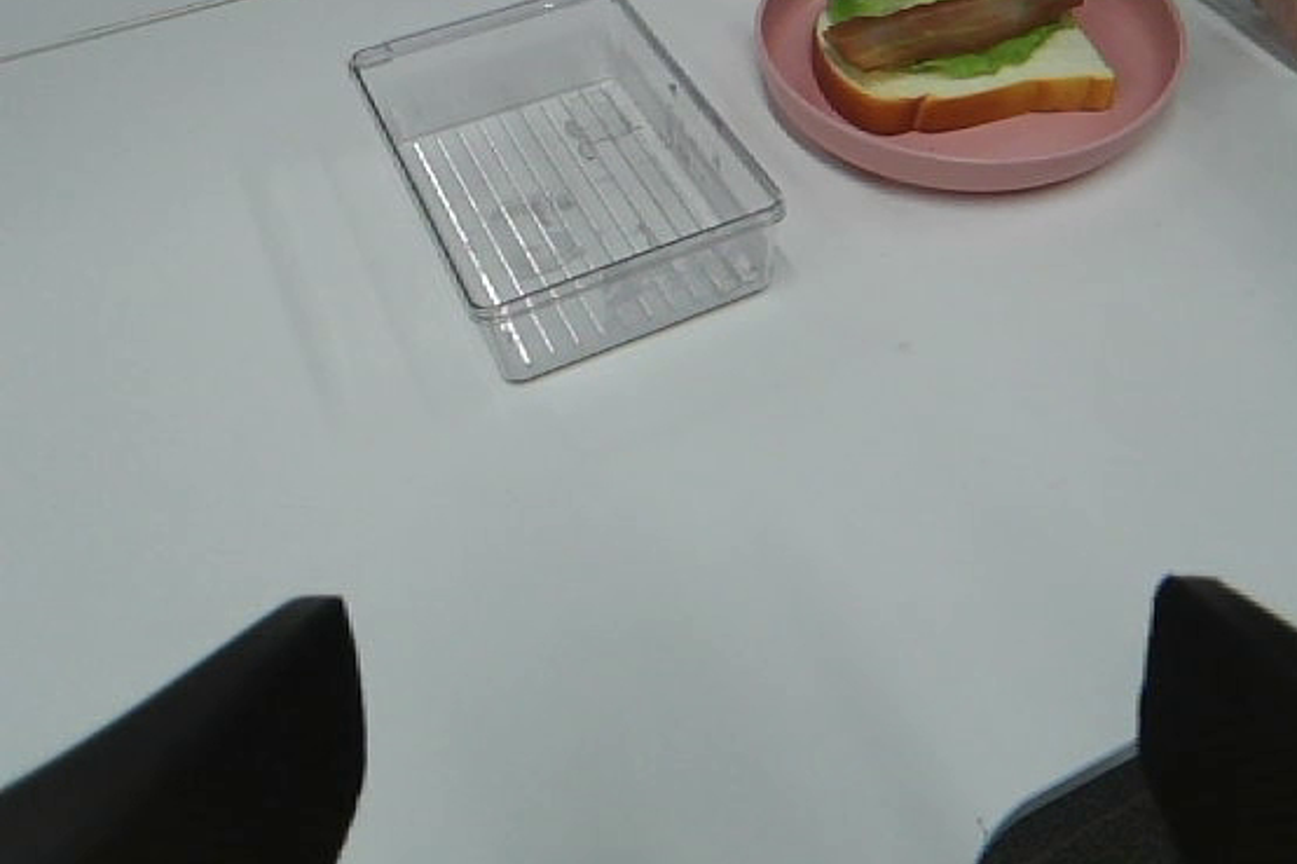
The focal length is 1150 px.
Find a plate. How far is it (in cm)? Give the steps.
Location: (1131, 17)
Endpoints: (759, 52), (1185, 52)
Apparent size = 1185 - 759 = 426 px
Actual size ≈ 20.6 cm
Distance = focal length × actual size / apparent size = 1150 × 20.6 / 426 = 55.6 cm
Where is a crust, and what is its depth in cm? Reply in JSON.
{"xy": [1085, 92], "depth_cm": 56.1}
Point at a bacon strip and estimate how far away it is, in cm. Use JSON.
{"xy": [970, 22], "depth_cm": 56.9}
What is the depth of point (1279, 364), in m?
0.466
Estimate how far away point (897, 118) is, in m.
0.554
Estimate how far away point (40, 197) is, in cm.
54.5
